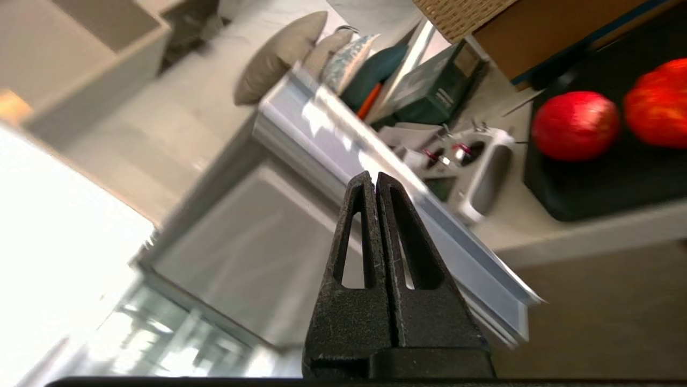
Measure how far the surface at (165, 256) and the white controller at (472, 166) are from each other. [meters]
About 0.553 meters.
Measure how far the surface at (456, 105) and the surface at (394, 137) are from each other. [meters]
About 0.162 meters.
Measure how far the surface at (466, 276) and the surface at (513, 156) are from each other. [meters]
About 0.239 meters.
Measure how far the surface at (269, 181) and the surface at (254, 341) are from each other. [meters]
About 0.602 meters.
